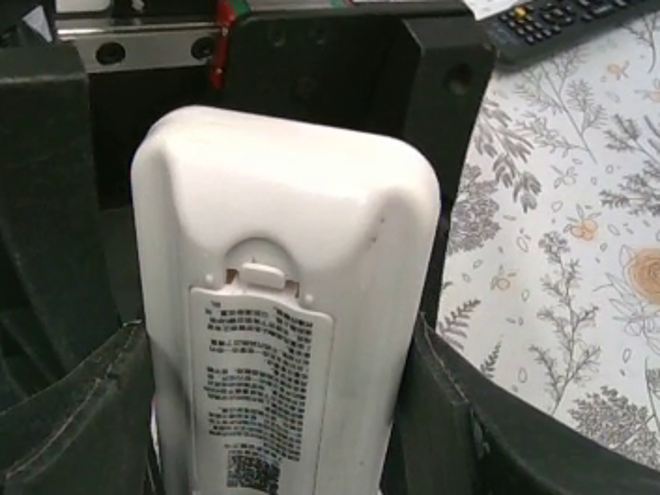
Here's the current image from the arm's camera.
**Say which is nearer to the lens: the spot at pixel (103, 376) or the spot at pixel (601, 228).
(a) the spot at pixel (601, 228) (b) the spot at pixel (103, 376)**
b

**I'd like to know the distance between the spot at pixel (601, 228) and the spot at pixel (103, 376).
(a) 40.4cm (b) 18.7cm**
a

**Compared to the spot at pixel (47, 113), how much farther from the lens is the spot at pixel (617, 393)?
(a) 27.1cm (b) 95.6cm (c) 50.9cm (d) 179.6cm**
a

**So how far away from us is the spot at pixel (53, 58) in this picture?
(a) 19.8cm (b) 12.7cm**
b

